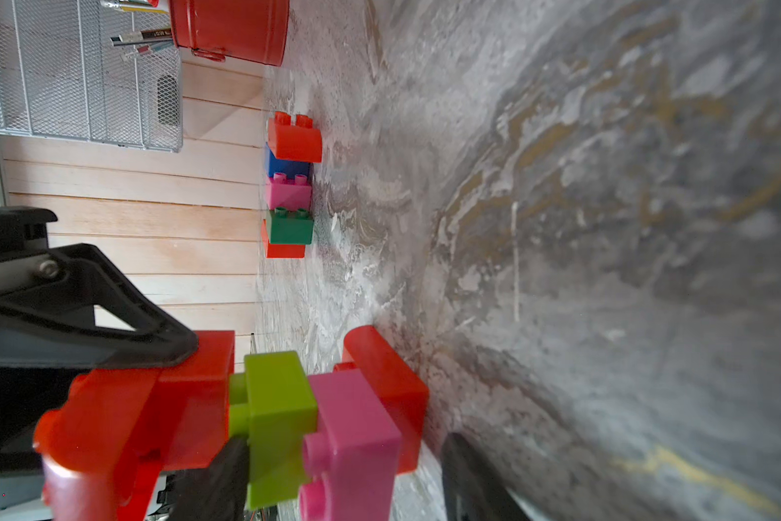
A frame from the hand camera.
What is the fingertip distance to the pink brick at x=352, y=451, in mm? The fingertips are 10 millimetres from the pink brick at x=352, y=451.
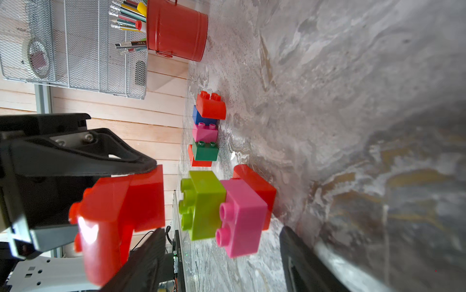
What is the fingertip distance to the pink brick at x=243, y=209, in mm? The fingertips are 21 millimetres from the pink brick at x=243, y=209.
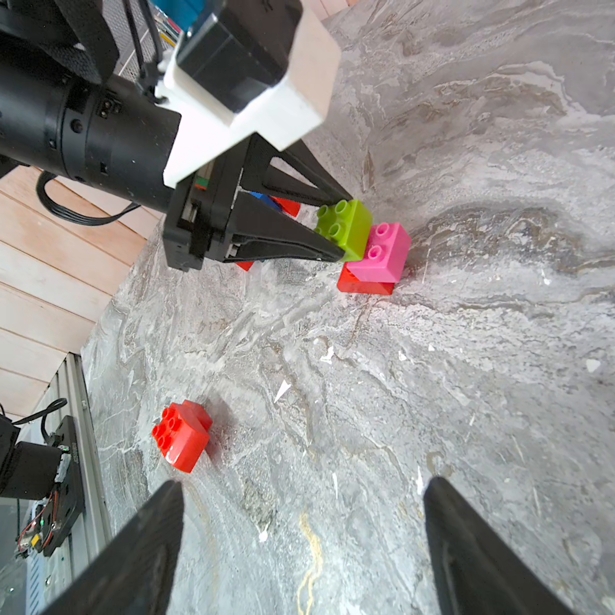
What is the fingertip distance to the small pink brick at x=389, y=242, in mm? The fingertips are 161 millimetres from the small pink brick at x=389, y=242.
